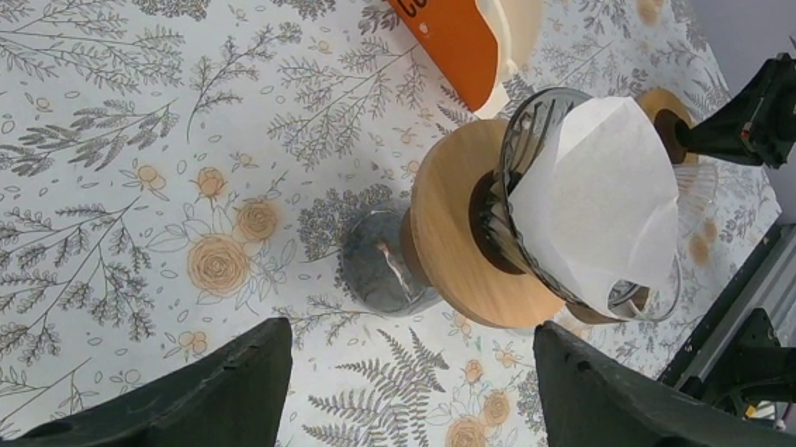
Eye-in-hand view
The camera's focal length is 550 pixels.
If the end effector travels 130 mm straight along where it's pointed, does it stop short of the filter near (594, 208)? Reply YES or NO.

NO

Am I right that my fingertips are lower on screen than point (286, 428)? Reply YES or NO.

NO.

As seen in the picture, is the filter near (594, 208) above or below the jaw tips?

The filter near (594, 208) appears above the jaw tips in the picture.

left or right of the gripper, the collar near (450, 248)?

Right!

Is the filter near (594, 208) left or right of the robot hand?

Easy: right.

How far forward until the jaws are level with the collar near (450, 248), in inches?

Estimated 4.4 in.

